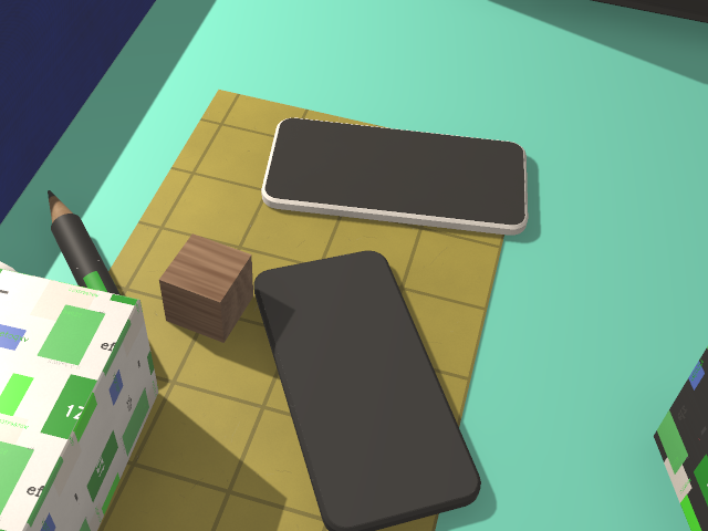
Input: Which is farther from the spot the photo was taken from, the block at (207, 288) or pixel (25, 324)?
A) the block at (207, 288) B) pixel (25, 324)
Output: A
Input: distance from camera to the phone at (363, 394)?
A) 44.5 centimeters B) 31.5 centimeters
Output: A
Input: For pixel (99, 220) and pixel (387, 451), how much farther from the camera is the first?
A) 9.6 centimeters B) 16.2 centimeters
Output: A
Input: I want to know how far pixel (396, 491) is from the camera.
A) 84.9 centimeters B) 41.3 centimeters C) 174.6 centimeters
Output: B
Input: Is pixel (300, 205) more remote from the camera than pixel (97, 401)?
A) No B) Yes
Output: B
